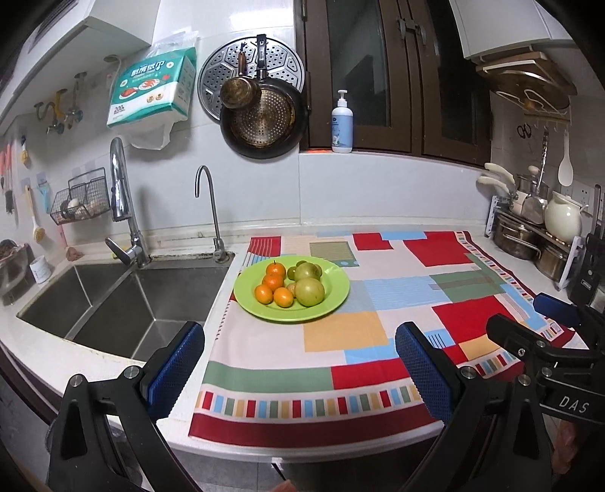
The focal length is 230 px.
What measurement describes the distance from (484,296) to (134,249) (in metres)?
0.903

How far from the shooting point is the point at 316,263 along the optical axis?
0.513 meters

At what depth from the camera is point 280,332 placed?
344mm

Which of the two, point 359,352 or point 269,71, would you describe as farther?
point 269,71

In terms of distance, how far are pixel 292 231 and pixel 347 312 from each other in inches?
13.76

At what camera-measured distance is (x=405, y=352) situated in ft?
0.309

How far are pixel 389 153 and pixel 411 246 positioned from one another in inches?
11.80

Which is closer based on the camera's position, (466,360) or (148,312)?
(466,360)

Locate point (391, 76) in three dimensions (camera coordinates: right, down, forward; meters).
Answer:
(0.291, -0.573, 0.527)

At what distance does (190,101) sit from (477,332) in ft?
2.810

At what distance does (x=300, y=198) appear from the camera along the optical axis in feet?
2.111

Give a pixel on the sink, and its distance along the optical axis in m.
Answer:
(151, 299), 0.623 m

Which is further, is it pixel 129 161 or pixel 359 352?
pixel 129 161

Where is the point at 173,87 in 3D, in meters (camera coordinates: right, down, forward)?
(-0.301, -0.406, 0.383)

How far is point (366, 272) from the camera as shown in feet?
1.640

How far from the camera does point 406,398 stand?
22.6 centimetres

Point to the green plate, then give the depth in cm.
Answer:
(333, 288), 43.4 cm

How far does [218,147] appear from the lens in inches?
22.17

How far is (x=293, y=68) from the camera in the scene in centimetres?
46.6
